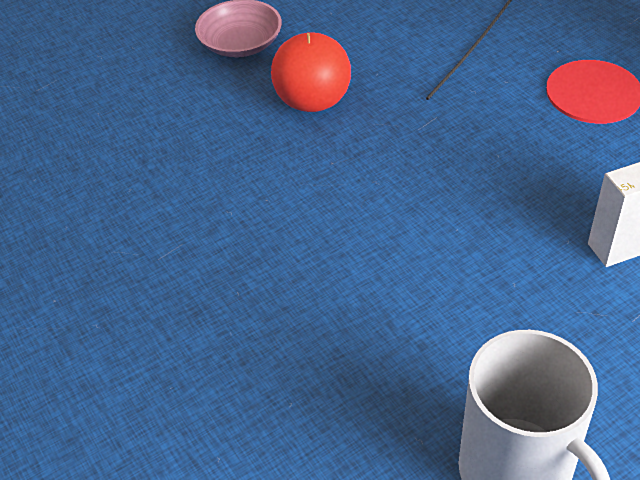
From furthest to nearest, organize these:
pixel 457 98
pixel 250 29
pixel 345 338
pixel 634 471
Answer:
pixel 250 29
pixel 457 98
pixel 345 338
pixel 634 471

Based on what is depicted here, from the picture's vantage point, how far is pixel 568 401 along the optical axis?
2.107ft

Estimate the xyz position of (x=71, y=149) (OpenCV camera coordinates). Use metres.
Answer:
(-0.239, -0.087, 0.919)

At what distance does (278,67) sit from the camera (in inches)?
35.42

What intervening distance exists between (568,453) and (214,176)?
430mm

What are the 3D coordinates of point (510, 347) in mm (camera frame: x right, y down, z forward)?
(125, 71, 628)

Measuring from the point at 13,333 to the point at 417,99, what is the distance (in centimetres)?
43.9

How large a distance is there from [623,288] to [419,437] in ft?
0.716

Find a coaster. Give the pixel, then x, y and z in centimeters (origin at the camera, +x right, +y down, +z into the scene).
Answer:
[594,91], at (26.8, -14.5, 93.1)

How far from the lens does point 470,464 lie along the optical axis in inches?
25.15

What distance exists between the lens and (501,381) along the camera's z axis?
657 millimetres

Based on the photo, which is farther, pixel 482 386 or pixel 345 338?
pixel 345 338

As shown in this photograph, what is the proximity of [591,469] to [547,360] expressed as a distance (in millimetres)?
84

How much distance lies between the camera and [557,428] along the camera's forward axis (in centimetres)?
67.4

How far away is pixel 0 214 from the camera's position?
0.866 meters

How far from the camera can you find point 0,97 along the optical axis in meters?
0.977

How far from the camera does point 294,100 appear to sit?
90.3 cm

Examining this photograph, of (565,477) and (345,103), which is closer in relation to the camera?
(565,477)
